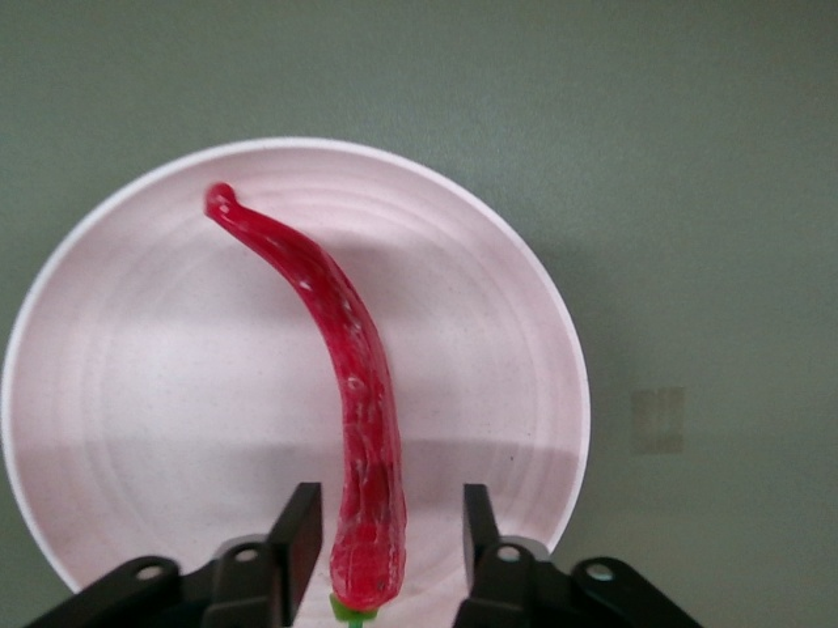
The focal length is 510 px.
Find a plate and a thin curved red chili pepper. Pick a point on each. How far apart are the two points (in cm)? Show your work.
Plate: at (144, 380), depth ≈ 18.5 cm
Thin curved red chili pepper: at (367, 395), depth ≈ 16.9 cm
Offset in the image plane ≈ 8.4 cm
Depth offset = 18.5 - 16.9 = 1.6 cm
Total distance = √(offset in the image plane² + depth offset²) = √(8.4² + 1.6²) = 8.6 cm
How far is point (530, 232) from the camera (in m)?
0.19
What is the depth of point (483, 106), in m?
0.18
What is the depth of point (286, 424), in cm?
19.3
